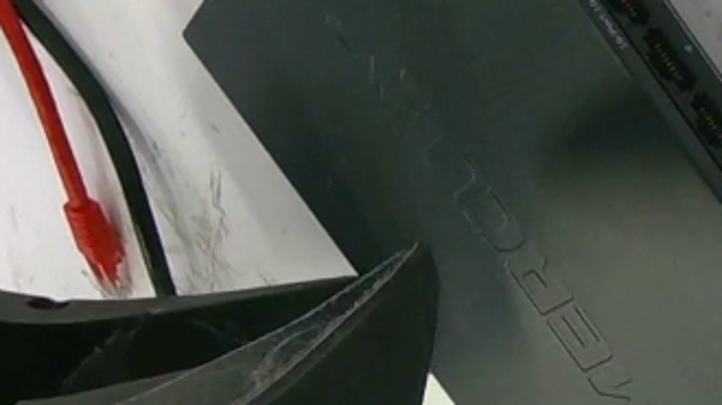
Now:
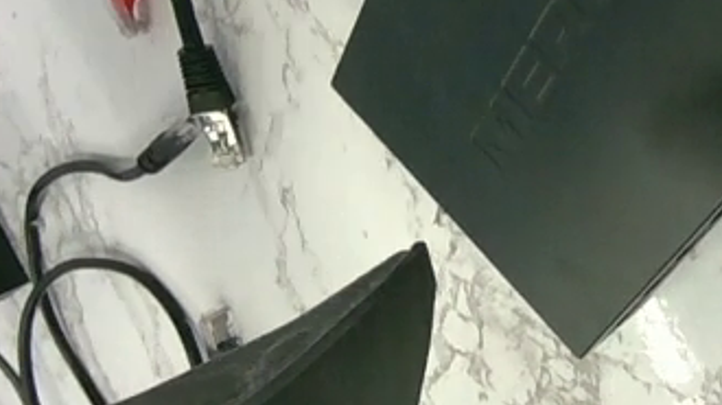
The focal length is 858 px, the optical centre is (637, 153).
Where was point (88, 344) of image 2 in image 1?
out of view
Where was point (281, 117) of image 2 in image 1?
hidden
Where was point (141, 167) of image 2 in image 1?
out of view
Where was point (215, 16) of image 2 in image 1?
hidden
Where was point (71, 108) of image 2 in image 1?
hidden
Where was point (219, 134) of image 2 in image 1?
out of view
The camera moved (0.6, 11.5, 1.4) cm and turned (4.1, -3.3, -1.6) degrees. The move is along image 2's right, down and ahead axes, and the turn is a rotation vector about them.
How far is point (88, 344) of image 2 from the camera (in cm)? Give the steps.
Same point in image 1: out of view, so can't triangulate
Estimated depth ≈ 44.3 cm
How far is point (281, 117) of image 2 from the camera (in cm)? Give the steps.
Same point in image 1: hidden, so can't triangulate
Estimated depth ≈ 28.7 cm
